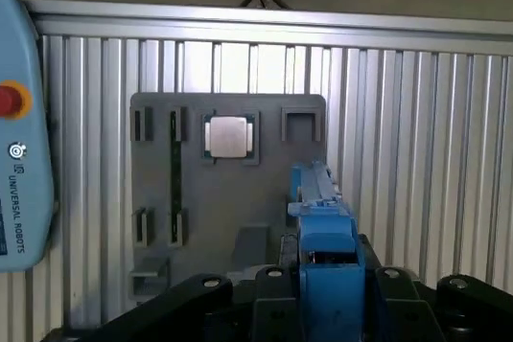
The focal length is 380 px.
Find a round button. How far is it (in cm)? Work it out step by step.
Pixel: (5, 99)
Opposite edges: (6, 86), (6, 117)
Span in the image = 117 - 86 = 31 px
Real span ~ 2.9 cm
Depth = focal length * real span / span in the image = 380 * 2.9 / 31 = 35.5 cm
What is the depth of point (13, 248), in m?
0.38
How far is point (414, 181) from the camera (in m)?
0.42
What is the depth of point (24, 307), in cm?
40.9
